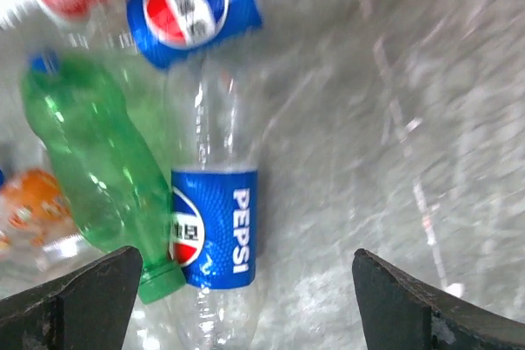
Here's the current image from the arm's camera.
jaw tip to the green bottle at 106,169 distance	135 mm.
sideways move to the blue-labelled bottle at 216,304	Left 29 mm.
the blue-labelled bottle at 216,304 depth value	300 mm.
